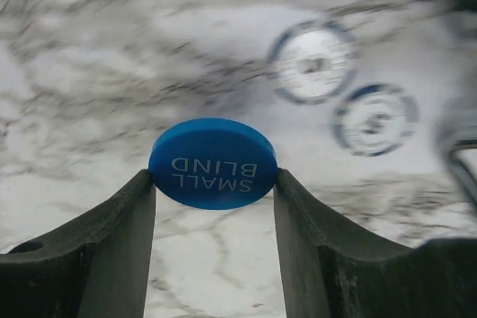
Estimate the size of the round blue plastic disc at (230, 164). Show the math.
Real size ≈ 4.8 cm
Endpoints: (148, 164), (276, 164)
Size in the image = 276 - 148 = 128 px
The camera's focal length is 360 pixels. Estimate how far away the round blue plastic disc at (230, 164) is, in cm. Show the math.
Depth = focal length × real size / size in the image = 360 × 4.8 / 128 = 13.5 cm
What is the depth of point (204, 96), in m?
0.18
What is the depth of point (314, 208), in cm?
10.0
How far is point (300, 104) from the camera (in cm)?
18.0
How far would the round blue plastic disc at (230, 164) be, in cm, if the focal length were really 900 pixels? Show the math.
Depth = focal length × real size / size in the image = 900 × 4.8 / 128 = 33.8 cm
